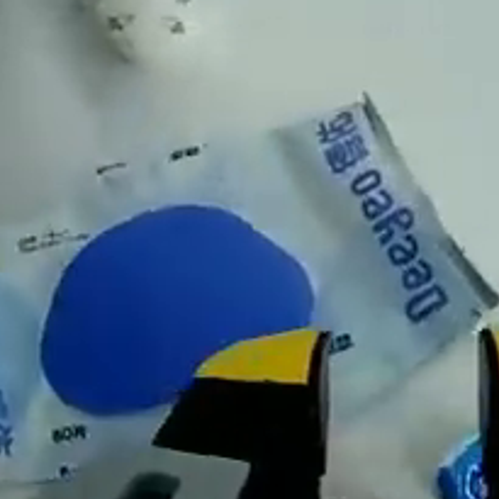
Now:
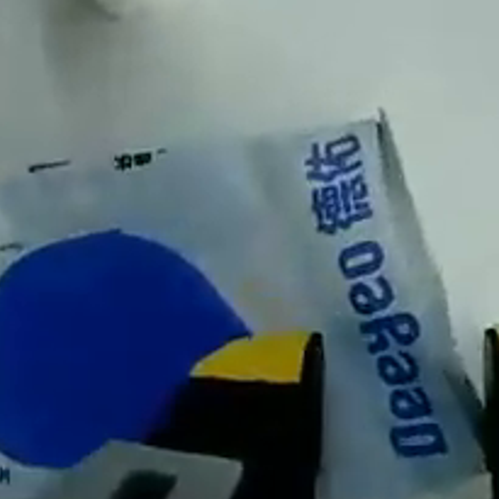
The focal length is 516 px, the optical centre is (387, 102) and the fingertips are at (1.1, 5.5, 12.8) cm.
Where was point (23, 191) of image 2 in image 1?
[88, 189]
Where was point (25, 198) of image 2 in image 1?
[91, 194]
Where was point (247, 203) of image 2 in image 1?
[276, 170]
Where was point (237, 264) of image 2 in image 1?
[273, 210]
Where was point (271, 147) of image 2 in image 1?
[288, 132]
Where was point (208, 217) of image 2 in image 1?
[247, 184]
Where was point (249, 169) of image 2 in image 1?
[274, 147]
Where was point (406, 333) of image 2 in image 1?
[406, 221]
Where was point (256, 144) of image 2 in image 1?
[277, 133]
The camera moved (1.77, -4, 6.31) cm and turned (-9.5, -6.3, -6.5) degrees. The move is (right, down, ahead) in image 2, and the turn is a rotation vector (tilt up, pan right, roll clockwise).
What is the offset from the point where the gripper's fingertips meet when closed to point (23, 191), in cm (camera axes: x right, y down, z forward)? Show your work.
In image 1: (88, 189)
Lens distortion: too large to triangulate
Depth ≈ 14.2 cm
Right of the camera ≈ -12.4 cm
Down from the camera ≈ 3.0 cm
From the fingertips = (right, down, depth) - fingertips = (-12.4, 3.0, 14.2) - (1.1, 5.5, 12.8) = (-13.5, -2.5, 1.4) cm
Is that point where the fingertips would close? no
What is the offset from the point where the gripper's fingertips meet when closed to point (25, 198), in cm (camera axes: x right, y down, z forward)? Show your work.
In image 1: (91, 194)
Lens distortion: too large to triangulate
Depth ≈ 14.1 cm
Right of the camera ≈ -12.3 cm
Down from the camera ≈ 3.3 cm
From the fingertips = (right, down, depth) - fingertips = (-12.3, 3.3, 14.1) - (1.1, 5.5, 12.8) = (-13.4, -2.2, 1.3) cm
Is that point where the fingertips would close? no
